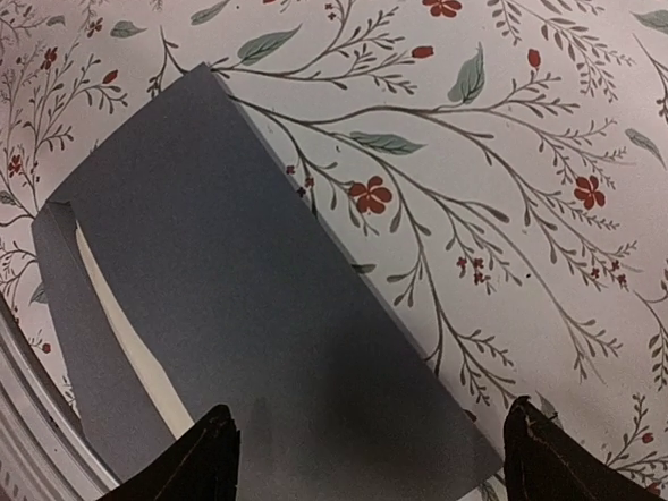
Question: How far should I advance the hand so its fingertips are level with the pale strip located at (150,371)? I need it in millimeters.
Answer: About 44 millimeters

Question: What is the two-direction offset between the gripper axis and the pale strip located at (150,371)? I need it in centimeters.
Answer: Left: 9.7 centimeters / down: 3.5 centimeters

